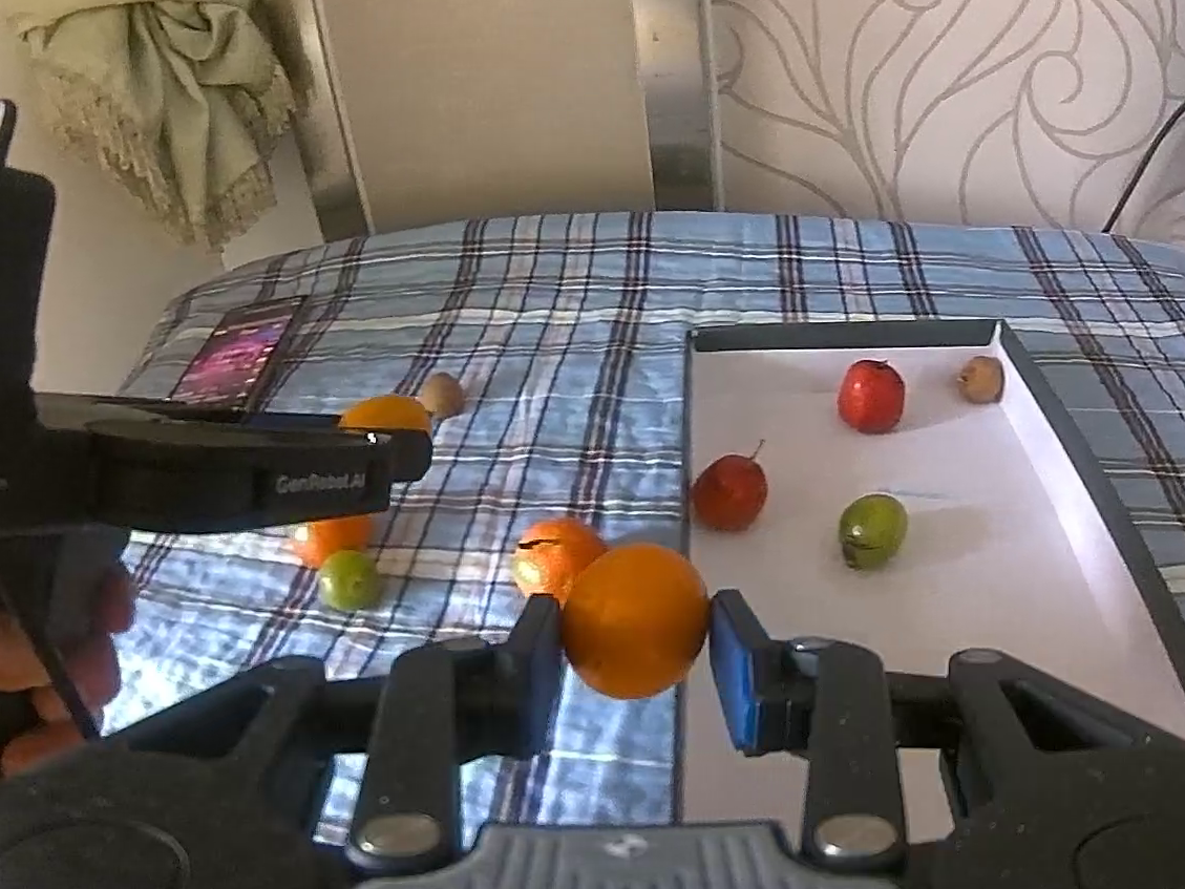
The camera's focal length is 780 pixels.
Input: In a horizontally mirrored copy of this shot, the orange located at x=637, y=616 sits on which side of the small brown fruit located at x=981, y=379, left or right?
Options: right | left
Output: right
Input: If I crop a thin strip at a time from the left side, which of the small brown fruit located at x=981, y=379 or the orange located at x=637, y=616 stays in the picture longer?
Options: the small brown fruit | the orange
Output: the small brown fruit
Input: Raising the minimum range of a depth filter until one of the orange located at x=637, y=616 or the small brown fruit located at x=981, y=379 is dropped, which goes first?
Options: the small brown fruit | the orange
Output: the orange
